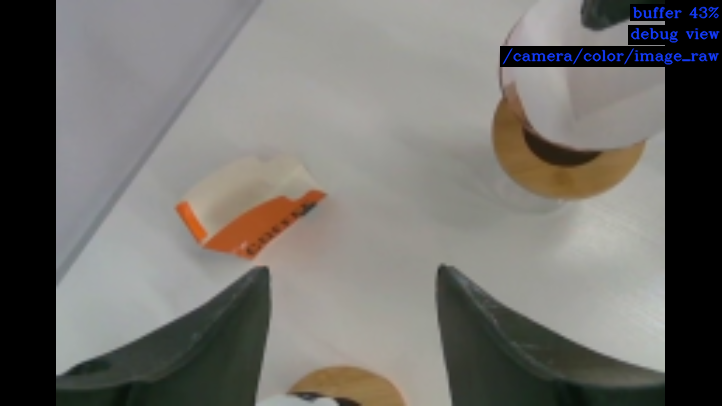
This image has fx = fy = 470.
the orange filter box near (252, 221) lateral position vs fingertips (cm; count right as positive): -11.0
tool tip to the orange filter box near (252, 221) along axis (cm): 23.9
